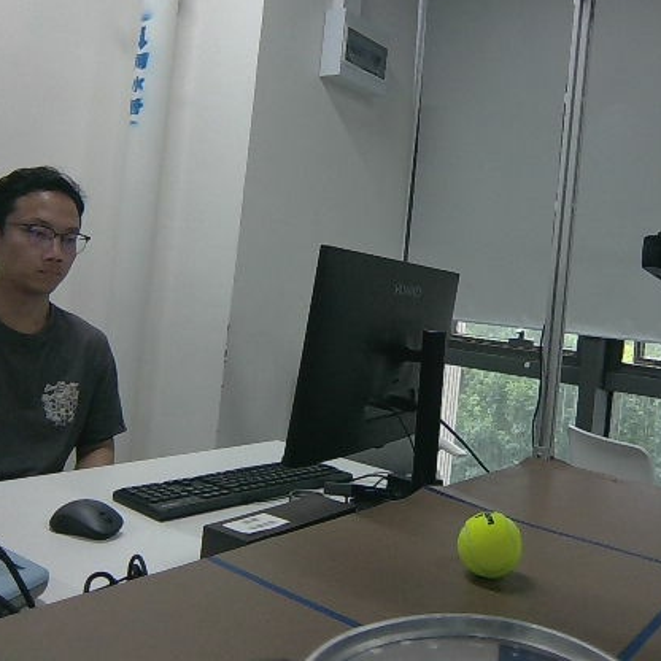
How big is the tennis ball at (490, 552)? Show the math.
Physical size ~ 6.4 cm
Opposite edges: (490, 512), (490, 577)
Size in the image = 577 - 512 = 65 px
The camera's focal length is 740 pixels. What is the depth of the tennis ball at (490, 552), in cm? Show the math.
Depth = focal length * physical size / size in the image = 740 * 6.4 / 65 = 72.9 cm
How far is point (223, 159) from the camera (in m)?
2.383
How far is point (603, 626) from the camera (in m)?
0.688
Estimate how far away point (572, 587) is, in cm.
77.8
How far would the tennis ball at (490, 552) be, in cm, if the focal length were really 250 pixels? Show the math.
Depth = focal length * physical size / size in the image = 250 * 6.4 / 65 = 24.6 cm
